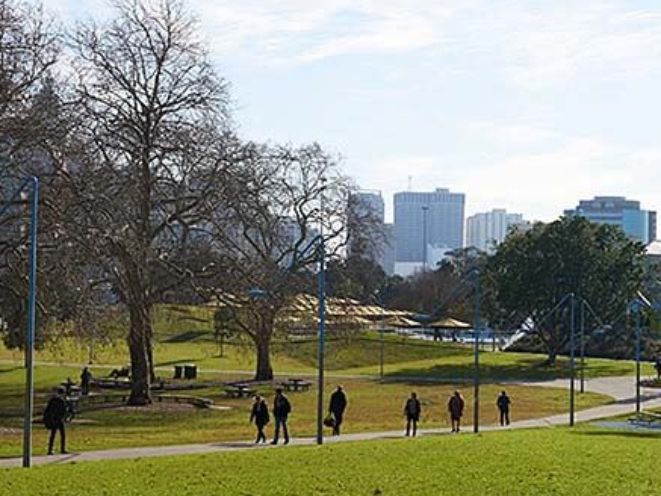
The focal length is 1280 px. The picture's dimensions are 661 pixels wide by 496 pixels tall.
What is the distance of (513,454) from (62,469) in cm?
916

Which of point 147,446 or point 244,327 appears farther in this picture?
point 244,327

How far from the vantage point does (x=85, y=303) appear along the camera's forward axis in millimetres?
41398

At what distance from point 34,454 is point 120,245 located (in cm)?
1069

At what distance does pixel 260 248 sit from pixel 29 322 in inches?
1690

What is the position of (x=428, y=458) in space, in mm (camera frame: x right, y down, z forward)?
(1907, 4121, 25285)

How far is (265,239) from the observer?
7048 centimetres

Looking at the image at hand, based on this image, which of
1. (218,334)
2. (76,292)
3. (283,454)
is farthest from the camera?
(218,334)

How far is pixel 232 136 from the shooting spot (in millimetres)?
56630

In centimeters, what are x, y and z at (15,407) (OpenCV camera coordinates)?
(-1273, 647, 5127)

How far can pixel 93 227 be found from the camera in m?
38.3

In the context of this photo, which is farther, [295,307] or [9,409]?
[295,307]

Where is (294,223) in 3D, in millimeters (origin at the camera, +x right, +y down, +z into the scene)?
(-2145, -1461, 75214)

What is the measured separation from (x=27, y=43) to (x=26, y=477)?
18.5 metres

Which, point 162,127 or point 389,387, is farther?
point 389,387

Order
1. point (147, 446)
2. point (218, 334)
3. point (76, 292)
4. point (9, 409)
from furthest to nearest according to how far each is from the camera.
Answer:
1. point (218, 334)
2. point (9, 409)
3. point (76, 292)
4. point (147, 446)

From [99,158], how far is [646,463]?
84.0ft

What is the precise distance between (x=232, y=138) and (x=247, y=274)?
20.0ft

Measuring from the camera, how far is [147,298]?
48610 mm

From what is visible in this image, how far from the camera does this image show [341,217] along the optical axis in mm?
76844

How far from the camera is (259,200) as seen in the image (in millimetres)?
59781

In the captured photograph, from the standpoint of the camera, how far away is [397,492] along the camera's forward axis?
1898 centimetres

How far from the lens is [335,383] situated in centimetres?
7861
